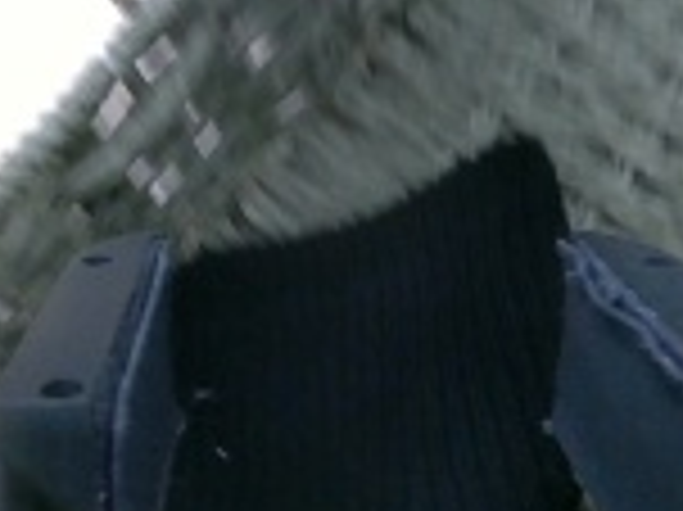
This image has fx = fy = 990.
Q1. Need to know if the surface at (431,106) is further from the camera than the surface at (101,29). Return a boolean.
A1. True

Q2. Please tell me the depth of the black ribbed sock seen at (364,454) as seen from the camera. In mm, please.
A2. 166 mm.

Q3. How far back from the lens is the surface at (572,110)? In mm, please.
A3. 184 mm.

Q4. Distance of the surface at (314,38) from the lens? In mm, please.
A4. 172 mm.

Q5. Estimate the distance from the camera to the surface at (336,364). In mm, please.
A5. 173 mm.

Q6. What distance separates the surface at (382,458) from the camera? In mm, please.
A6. 165 mm.

